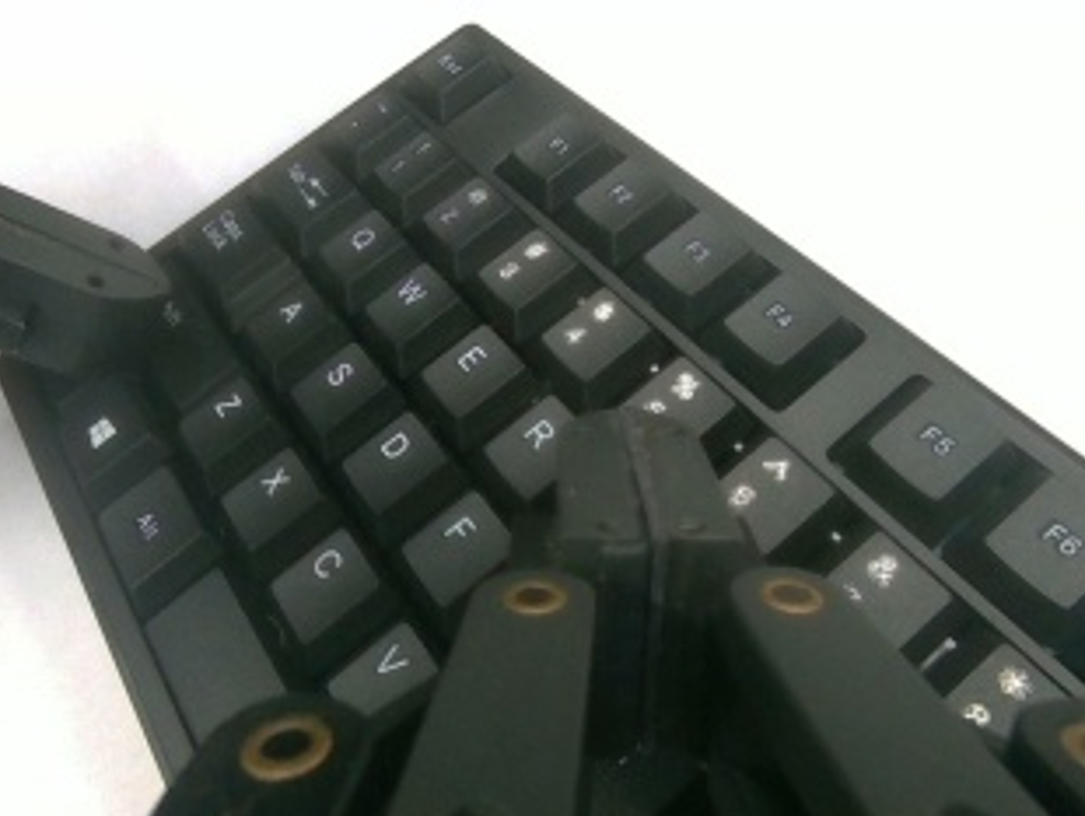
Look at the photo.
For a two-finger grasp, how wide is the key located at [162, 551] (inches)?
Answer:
0.6in
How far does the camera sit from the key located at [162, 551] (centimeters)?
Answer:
12.3cm
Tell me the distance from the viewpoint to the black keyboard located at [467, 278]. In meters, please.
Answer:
0.137m
